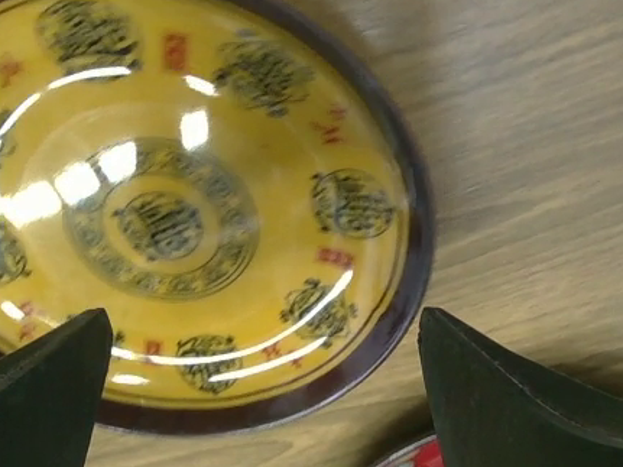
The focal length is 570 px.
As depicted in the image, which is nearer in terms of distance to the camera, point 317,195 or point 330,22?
point 330,22

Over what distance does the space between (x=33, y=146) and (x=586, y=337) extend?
0.185 m

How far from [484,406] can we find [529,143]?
81mm

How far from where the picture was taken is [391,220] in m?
0.155

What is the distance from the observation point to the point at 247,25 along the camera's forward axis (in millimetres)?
125

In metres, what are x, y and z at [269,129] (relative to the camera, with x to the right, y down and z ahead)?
(-0.011, -0.027, 0.146)

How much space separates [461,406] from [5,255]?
0.137 m

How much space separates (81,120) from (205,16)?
0.046 metres

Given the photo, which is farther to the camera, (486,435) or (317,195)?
(317,195)

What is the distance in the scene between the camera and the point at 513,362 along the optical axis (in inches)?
4.11

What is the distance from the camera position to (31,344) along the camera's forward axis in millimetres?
114

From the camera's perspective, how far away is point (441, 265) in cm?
17.7

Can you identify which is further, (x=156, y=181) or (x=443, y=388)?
(x=156, y=181)

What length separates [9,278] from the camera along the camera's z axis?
0.560ft

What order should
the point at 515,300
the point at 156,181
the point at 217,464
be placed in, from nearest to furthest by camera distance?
the point at 156,181, the point at 515,300, the point at 217,464

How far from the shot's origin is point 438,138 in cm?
15.3

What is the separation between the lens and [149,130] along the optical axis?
14.7cm

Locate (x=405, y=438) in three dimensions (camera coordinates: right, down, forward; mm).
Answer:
(38, 82, 227)

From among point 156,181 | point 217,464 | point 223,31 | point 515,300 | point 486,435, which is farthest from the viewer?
point 217,464

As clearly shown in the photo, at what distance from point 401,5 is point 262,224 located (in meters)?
0.069

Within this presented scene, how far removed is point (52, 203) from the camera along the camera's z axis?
160 millimetres

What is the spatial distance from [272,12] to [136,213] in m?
0.072

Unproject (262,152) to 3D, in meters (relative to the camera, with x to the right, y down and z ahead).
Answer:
(-0.013, -0.021, 0.151)
